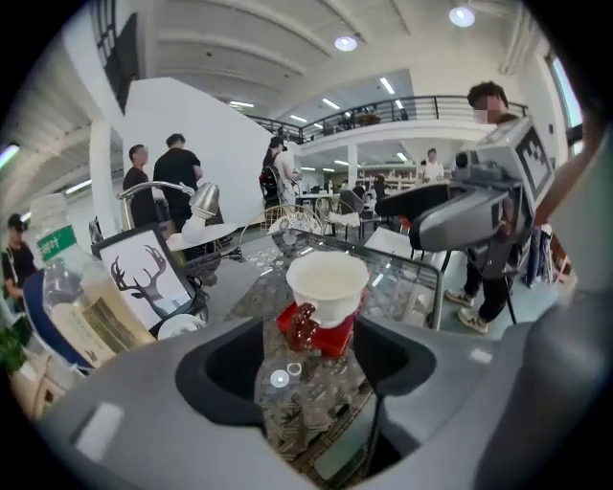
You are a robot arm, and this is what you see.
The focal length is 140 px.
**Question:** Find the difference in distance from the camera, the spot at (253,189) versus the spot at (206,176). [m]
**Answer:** 0.83 meters.

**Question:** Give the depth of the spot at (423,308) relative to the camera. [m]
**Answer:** 0.21 meters.

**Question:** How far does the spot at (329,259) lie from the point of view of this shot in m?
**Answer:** 0.22 meters.

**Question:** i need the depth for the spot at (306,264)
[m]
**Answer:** 0.21 meters.

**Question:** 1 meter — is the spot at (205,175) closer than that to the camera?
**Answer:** No.

